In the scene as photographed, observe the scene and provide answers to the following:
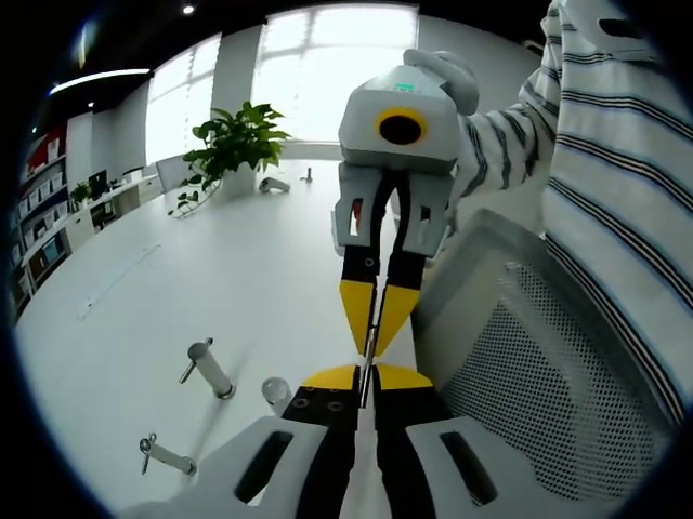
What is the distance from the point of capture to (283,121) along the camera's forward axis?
6.529 feet

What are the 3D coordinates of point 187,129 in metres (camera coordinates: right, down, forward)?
(-2.406, -1.880, 2.055)

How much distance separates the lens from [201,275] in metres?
0.323

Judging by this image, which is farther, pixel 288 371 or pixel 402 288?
pixel 288 371

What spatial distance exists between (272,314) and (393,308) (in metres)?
0.197

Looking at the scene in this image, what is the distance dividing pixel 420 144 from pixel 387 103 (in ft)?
0.103

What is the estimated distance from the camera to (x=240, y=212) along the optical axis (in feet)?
1.923

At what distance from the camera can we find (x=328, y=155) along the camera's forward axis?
84.31 inches

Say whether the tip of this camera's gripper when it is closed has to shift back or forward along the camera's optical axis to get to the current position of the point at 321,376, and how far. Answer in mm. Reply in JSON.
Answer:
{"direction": "back", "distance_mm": 22}

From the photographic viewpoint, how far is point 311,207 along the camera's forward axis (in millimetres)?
647

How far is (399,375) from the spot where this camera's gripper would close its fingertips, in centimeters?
2.6

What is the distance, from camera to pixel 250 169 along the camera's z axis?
2.374ft

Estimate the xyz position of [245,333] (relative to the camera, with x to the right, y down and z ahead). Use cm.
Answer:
(-13.9, 8.2, 24.0)

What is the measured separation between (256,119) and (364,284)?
81.6 cm

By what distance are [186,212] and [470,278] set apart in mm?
804

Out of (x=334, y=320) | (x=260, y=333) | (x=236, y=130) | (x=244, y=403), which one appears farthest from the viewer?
(x=236, y=130)

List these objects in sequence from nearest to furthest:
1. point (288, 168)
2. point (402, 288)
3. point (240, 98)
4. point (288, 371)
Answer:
point (402, 288) < point (288, 371) < point (288, 168) < point (240, 98)

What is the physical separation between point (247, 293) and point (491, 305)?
317mm

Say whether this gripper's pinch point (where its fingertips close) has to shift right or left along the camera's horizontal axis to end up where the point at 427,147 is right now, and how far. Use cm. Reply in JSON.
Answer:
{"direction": "right", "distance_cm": 3.4}

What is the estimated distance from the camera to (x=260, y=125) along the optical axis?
25.65 inches

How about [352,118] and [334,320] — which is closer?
[352,118]

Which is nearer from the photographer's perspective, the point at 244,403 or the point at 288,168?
the point at 244,403

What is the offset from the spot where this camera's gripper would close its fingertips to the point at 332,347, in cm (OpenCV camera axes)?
(-3.5, 3.3, 12.5)

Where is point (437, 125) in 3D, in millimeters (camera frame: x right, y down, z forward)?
(40, -73, 99)

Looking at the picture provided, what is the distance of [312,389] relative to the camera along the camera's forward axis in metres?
0.080

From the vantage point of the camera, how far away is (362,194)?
0.148m

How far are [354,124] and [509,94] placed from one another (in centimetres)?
272.6
